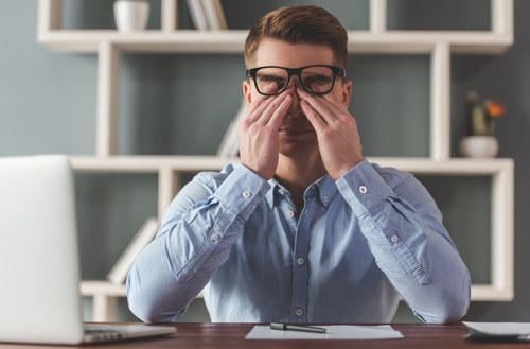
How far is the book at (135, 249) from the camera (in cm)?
283.8
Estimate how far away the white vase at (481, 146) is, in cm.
278.5
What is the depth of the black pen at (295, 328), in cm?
118.9
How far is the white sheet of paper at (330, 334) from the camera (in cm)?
114.8
